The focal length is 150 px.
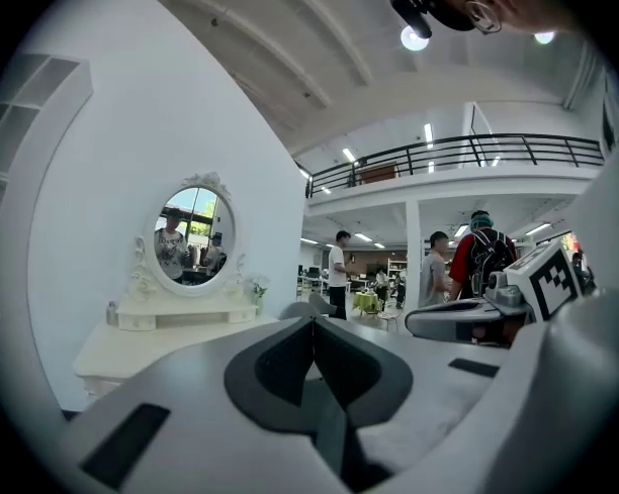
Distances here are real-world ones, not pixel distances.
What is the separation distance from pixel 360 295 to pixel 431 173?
350.4 cm

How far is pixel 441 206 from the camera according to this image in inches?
99.29

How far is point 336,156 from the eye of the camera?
16.413 ft

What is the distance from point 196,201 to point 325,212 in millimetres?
3119

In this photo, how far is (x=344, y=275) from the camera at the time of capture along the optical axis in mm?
2302

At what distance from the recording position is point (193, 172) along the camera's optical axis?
0.686 m

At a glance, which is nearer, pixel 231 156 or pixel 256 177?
pixel 231 156

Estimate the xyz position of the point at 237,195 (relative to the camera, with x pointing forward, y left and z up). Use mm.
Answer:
(925, 477, 338)

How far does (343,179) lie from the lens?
11.576ft

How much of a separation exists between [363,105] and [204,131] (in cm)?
438.6

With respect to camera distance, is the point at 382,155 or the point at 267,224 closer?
the point at 267,224

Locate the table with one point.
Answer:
(142,338)

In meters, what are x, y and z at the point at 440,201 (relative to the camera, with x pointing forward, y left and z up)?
(2.326, -2.524, 0.871)

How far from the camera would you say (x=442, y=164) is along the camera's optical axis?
2.453 meters

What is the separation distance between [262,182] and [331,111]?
427.3 cm

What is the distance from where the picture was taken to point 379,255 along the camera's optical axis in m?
6.166

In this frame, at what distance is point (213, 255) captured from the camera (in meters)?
0.837

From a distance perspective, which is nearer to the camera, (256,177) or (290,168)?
(256,177)
